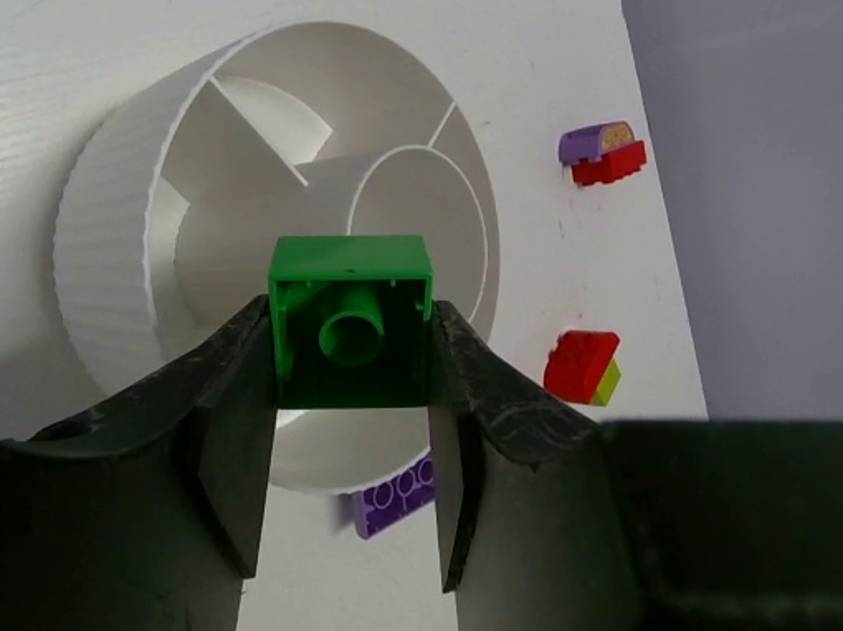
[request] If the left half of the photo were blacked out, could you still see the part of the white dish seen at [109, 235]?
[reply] No.
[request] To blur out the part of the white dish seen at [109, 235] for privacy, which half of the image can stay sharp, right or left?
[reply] Right.
